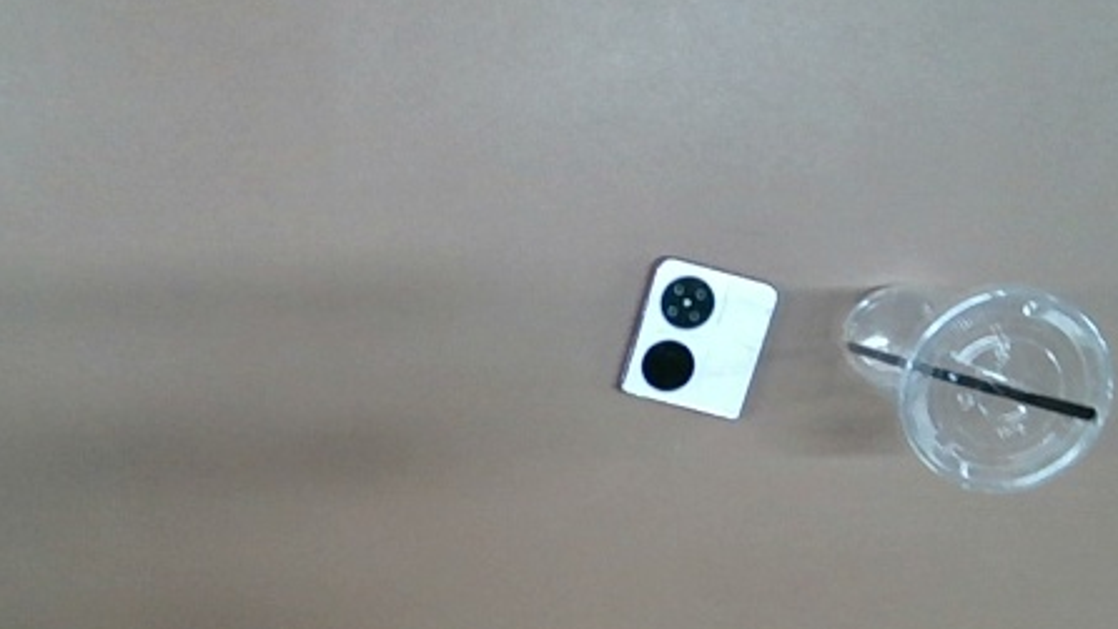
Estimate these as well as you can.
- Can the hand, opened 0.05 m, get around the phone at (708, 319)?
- No
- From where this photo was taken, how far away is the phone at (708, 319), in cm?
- Roughly 58.1 cm
